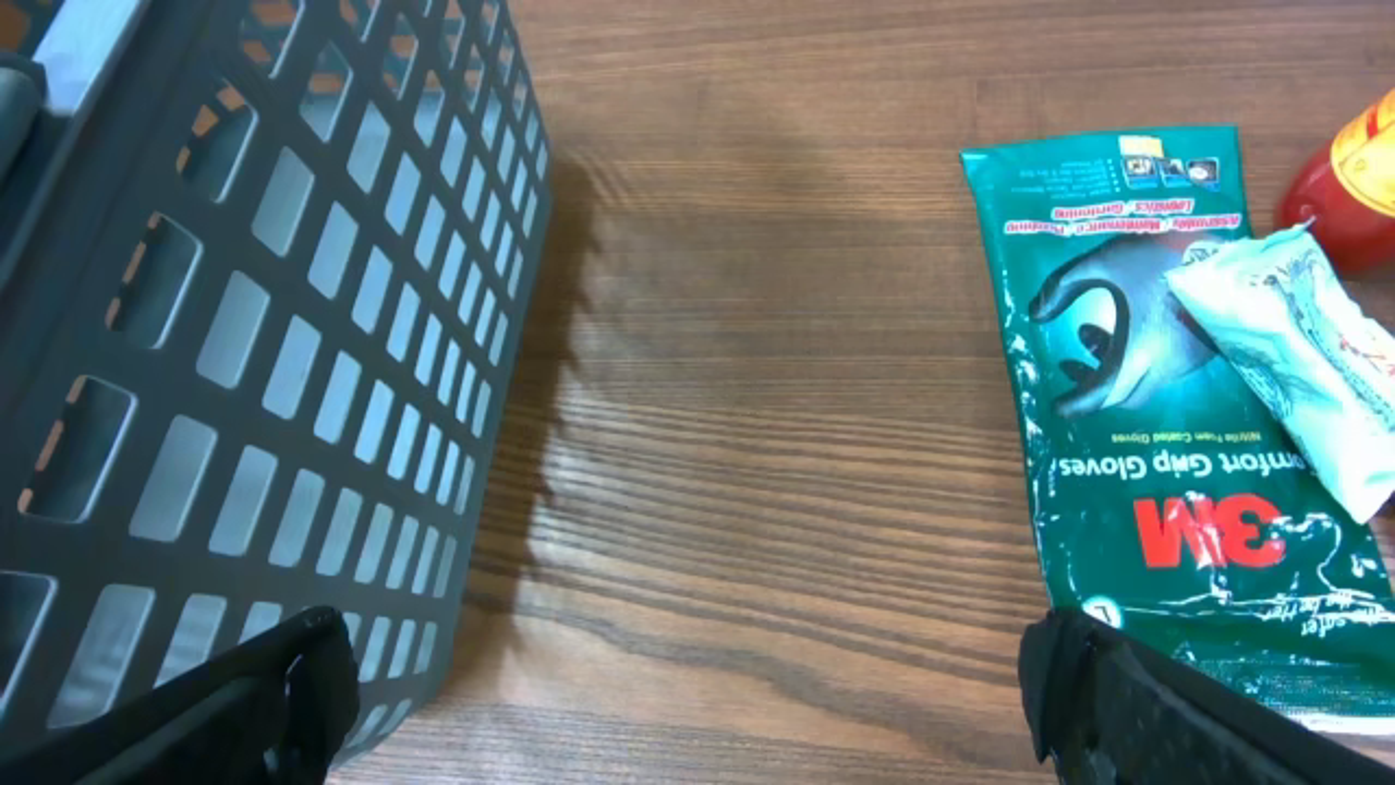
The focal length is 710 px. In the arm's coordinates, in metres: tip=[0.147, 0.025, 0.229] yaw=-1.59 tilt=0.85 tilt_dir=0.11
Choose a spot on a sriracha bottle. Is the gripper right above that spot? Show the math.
Sriracha bottle: pixel (1343, 184)
Spot straight below the gripper: (770, 670)
Error right in the image ≈ 0.266 m
Error up in the image ≈ 0.206 m
Image right, in the arm's axes = (cos(yaw), sin(yaw)) = (cos(-1.59), sin(-1.59)) = (-0.019, -1.000)
Image up, in the arm's axes = (-sin(yaw), cos(yaw)) = (1.000, -0.019)
Move = error right × image right + error up × image up = 0.266 × (-0.019, -1.000) + 0.206 × (1.000, -0.019) = (0.201, -0.270) m
Goal = tip + move = (0.147, 0.025) + (0.201, -0.270) = (0.348, -0.245) m
Length of the move = √(0.201² + (-0.270)²) = 0.337 m
Lined up (within 0.02 m)? 0.337 ≥ 0.02, so no
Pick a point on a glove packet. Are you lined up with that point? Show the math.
Glove packet: pixel (1204, 548)
Spot straight below the gripper: (770, 670)
Error right in the image ≈ 0.188 m
Error up in the image ≈ 0.049 m
Image right, in the arm's axes = (cos(yaw), sin(yaw)) = (cos(-1.59), sin(-1.59)) = (-0.019, -1.000)
Image up, in the arm's axes = (-sin(yaw), cos(yaw)) = (1.000, -0.019)
Move = error right × image right + error up × image up = 0.188 × (-0.019, -1.000) + 0.049 × (1.000, -0.019) = (0.045, -0.189) m
Goal = tip + move = (0.147, 0.025) + (0.045, -0.189) = (0.192, -0.164) m
Length of the move = √(0.045² + (-0.189)²) = 0.194 m
Lined up (within 0.02 m)? 0.194 ≥ 0.02, so no
